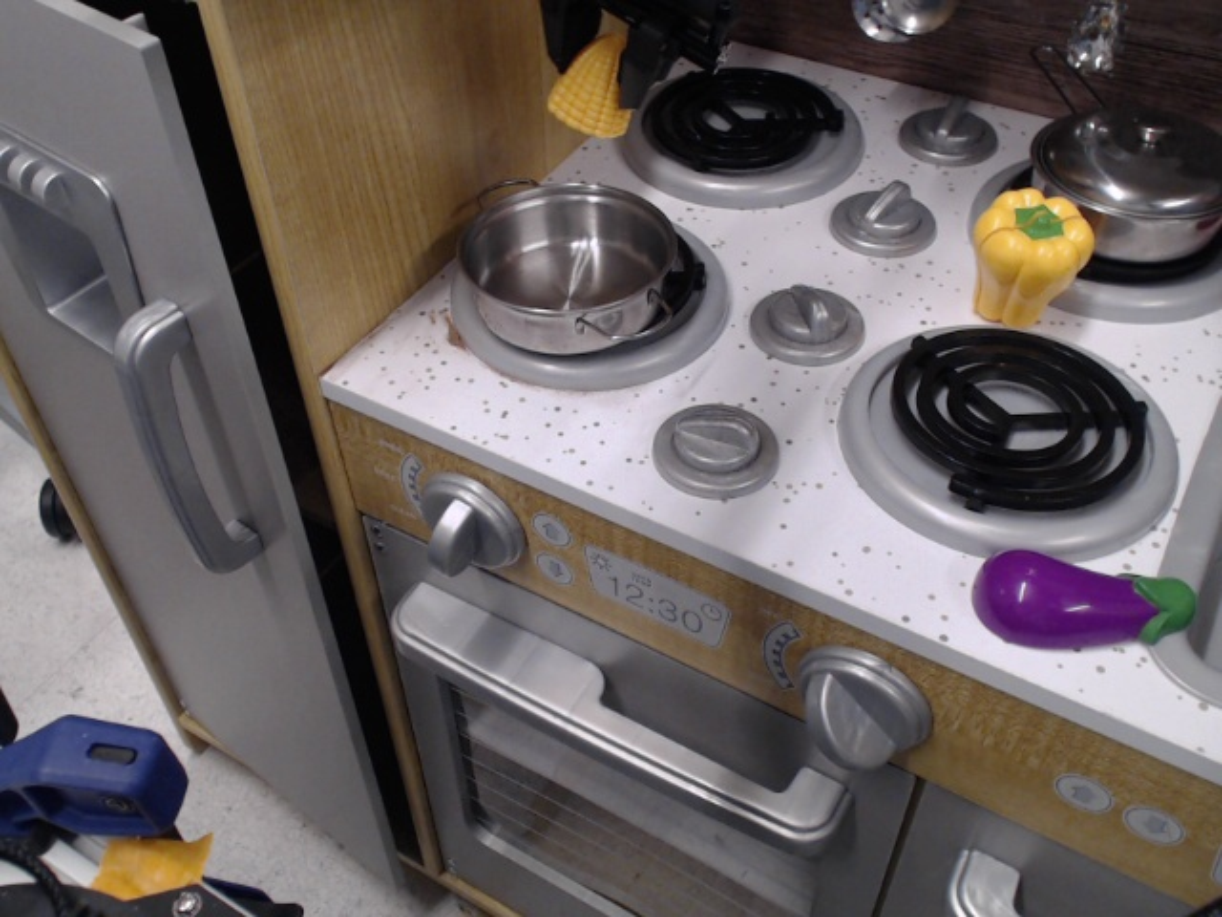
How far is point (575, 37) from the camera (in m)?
0.497
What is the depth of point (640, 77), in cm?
47.5
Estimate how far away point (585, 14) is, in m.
0.491
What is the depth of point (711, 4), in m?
0.440
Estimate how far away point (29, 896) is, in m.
0.274
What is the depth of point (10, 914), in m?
0.271
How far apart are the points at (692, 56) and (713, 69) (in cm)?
1.0
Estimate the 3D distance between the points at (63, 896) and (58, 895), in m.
0.002
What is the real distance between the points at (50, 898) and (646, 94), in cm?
36.2
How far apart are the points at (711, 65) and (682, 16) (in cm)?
2.2
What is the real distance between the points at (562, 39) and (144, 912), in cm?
36.5
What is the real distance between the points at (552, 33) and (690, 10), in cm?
7.3
